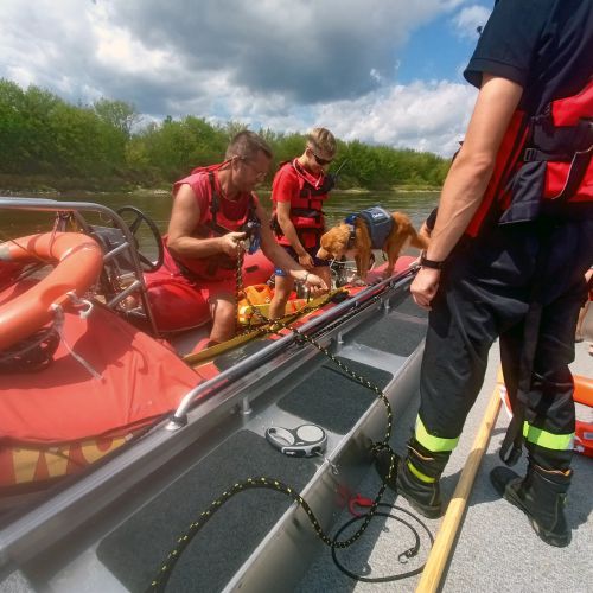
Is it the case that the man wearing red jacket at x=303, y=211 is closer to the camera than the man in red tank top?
no

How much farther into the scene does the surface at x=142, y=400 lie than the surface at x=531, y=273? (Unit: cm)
25 centimetres

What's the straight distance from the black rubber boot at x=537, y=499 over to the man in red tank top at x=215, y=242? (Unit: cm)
173 centimetres

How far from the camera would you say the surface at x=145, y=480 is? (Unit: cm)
150 centimetres

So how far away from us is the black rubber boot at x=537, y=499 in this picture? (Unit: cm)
171 centimetres

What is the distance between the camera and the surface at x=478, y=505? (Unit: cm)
184 centimetres

